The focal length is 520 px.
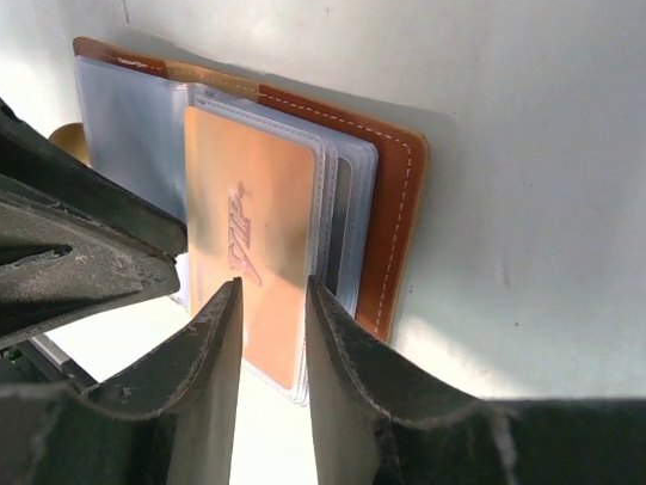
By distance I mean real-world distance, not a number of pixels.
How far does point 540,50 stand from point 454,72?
18 mm

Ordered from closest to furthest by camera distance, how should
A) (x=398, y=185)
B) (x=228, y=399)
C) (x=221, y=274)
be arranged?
(x=228, y=399) < (x=398, y=185) < (x=221, y=274)

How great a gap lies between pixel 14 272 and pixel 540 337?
0.496 feet

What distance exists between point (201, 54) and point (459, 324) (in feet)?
0.38

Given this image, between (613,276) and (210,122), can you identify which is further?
(210,122)

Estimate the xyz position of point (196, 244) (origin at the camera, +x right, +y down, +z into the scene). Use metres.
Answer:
(-0.046, 0.001, 0.184)

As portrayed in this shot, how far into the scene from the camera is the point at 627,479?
0.03 metres

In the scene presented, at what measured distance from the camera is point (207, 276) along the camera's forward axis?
18.7 cm

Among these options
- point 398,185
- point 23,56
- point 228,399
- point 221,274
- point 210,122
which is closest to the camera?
point 228,399

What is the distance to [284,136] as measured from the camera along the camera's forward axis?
0.452 feet

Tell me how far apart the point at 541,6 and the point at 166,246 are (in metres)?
0.14

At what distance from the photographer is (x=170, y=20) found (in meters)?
0.17

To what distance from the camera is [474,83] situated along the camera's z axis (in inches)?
4.49

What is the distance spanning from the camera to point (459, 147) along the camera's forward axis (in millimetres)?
121

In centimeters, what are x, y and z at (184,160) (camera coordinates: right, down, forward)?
(-4.9, -2.9, 17.8)

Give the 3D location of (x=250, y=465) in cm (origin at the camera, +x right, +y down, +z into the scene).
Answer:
(-3.4, 10.3, 23.8)

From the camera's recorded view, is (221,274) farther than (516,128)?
Yes

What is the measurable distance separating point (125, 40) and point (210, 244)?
0.288ft

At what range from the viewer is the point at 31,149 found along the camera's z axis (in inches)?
6.66

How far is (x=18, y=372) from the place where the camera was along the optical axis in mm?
405

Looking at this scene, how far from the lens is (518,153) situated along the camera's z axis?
11.3cm

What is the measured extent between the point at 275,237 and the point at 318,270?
0.02 meters

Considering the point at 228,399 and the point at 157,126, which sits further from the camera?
the point at 157,126
